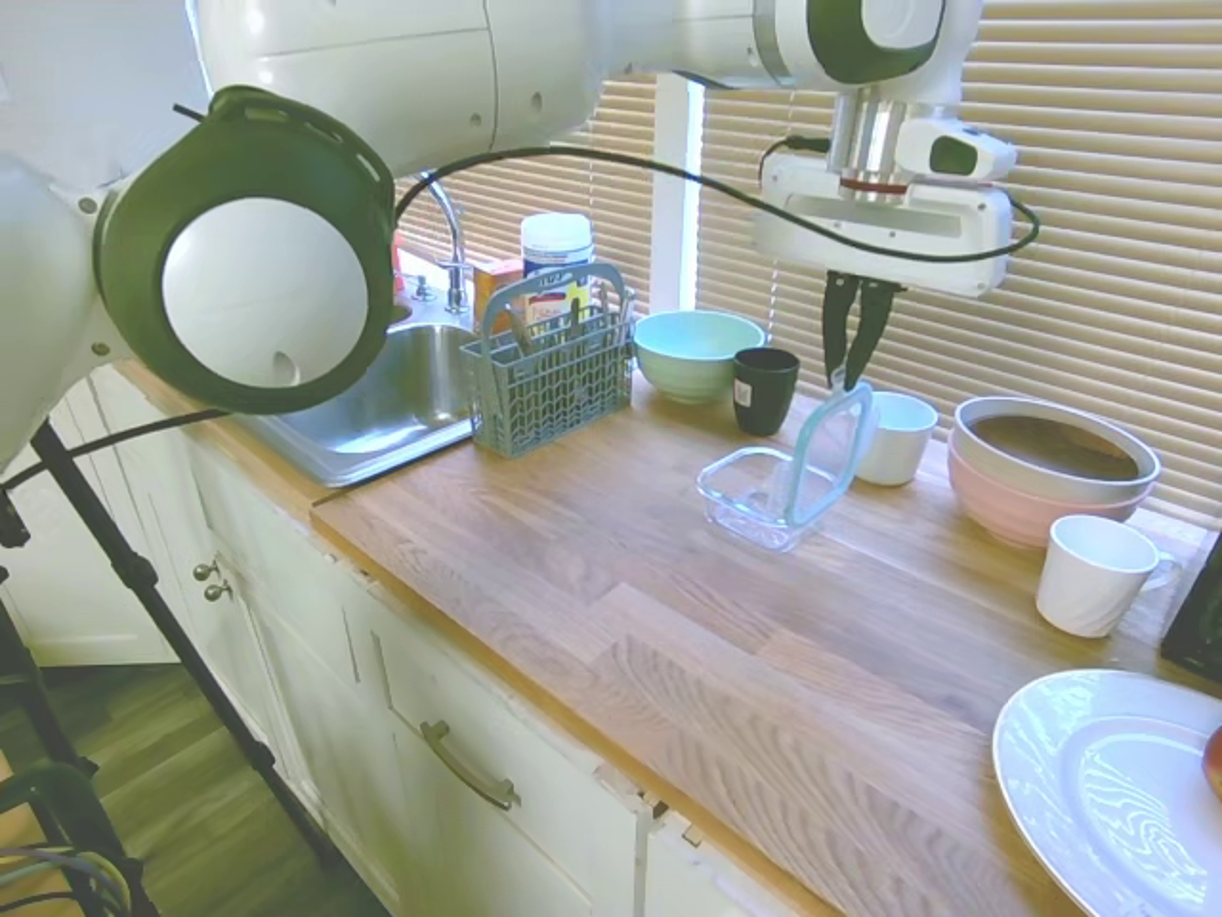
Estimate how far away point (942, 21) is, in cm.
46.1
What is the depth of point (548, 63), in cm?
33.7
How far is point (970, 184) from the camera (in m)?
0.504
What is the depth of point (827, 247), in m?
0.593
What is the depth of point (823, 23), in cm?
43.4
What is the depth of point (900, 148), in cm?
51.4
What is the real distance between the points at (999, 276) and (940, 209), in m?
0.063
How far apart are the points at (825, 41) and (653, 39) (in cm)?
11.8
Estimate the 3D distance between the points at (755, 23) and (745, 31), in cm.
1.0
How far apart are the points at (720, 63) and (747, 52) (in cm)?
3.3
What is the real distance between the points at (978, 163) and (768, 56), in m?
0.156
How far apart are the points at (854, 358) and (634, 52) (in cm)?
29.0
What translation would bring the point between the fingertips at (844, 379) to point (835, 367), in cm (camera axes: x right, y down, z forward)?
-1.1, -0.9, -0.9
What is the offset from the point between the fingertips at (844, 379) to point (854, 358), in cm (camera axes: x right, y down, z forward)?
0.1, -1.5, -2.3
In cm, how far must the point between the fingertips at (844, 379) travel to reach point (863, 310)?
6.5
